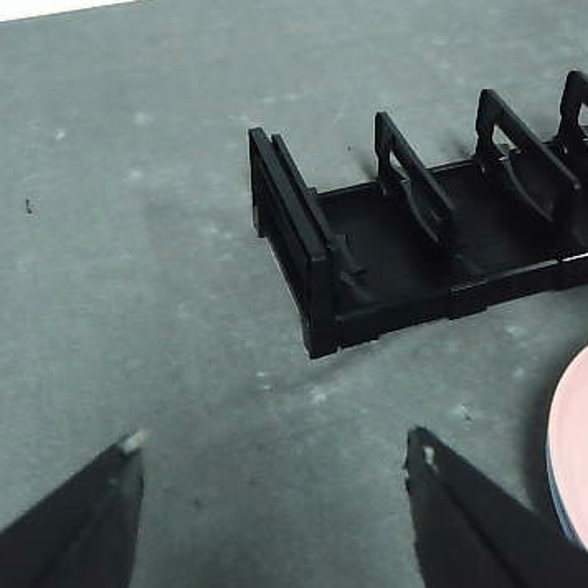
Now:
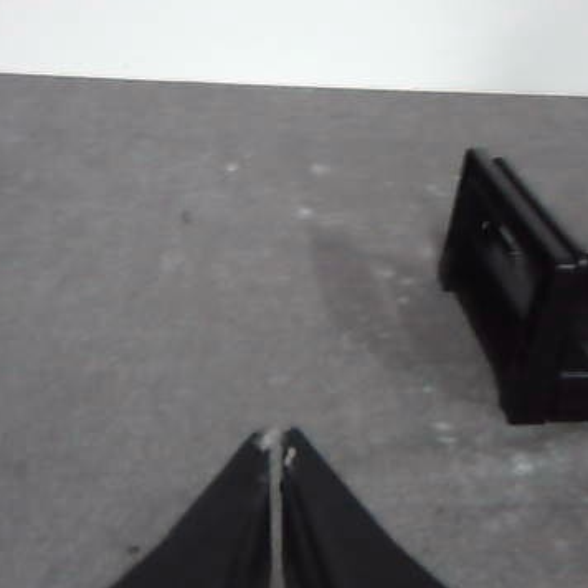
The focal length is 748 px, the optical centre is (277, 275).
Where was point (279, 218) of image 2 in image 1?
[113, 188]
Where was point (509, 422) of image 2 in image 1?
[310, 357]
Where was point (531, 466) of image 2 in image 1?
[324, 394]
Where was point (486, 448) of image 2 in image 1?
[293, 386]
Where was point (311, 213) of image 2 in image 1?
[141, 175]
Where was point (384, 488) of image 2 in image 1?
[220, 439]
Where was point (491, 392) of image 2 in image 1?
[297, 333]
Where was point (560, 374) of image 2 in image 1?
[339, 318]
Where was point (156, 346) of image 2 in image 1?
[28, 354]
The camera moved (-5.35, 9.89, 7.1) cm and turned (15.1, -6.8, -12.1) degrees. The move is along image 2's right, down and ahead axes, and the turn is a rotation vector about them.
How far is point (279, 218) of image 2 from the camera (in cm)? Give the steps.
In image 1: (113, 188)
Lens distortion: small
With the camera's turn undone = (113, 188) rotated by (-15.1, 6.8, 12.1) degrees = (205, 362)
Shift in y = 362 − 218 = 144 px
Pixels from centre = 362 − 275 = 87 px
Depth = (focal length × move down − pixels from centre × move ahead) ÷ shift = (748 × 9.89 − 87 × 7.1) ÷ 144 = (7397.72 − 617.7) ÷ 144 = 6780.02 ÷ 144 = 47.1 cm
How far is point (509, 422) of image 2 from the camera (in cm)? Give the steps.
In image 1: (310, 357)
Lens distortion: small
With the camera's turn undone = (310, 357) rotated by (-15.1, 6.8, 12.1) degrees = (364, 584)
Shift in y = 584 − 422 = 162 px
Pixels from centre = 584 − 275 = 309 px
Depth = (focal length × move down − pixels from centre × move ahead) ÷ shift = (748 × 9.89 − 309 × 7.1) ÷ 162 = (7397.72 − 2193.9) ÷ 162 = 5203.82 ÷ 162 = 32.1 cm
